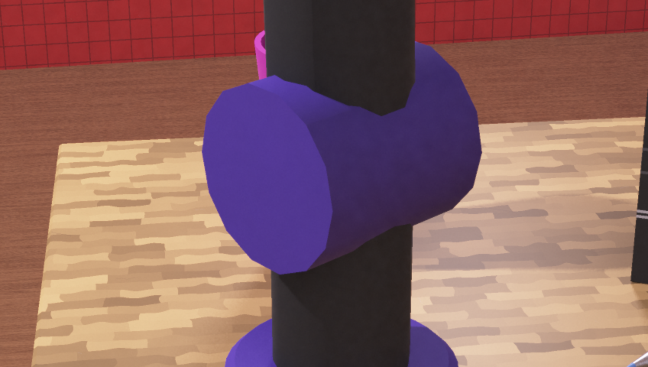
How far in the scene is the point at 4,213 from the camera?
9.690 feet

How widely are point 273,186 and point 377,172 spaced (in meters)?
0.04

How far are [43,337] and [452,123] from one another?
23.6 cm

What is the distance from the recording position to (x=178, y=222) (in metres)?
0.78

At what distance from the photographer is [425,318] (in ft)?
2.23

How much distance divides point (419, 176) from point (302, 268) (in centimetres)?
5.3

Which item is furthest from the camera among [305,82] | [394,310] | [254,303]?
[254,303]

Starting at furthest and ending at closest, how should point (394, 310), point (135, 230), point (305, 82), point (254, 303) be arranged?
1. point (135, 230)
2. point (254, 303)
3. point (394, 310)
4. point (305, 82)

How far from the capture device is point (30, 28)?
3.73m

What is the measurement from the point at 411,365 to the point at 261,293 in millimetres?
146

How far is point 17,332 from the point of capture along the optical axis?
8.233 feet

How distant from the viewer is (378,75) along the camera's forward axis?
0.51 metres

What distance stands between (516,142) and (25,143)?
8.355 feet

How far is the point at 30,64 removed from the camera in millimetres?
3768

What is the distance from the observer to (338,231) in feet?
1.66

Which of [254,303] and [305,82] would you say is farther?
[254,303]

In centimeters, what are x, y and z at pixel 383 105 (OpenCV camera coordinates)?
(2.1, -2.7, 51.3)

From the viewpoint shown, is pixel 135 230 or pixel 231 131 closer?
pixel 231 131

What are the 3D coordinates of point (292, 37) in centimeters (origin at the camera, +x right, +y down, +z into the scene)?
(-1.1, -5.0, 50.6)

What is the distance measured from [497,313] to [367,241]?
17.0 centimetres

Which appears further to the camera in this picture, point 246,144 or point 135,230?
point 135,230

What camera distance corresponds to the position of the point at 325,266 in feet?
1.75

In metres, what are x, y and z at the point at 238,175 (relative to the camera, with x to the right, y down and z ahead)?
(-0.031, -0.003, 0.531)
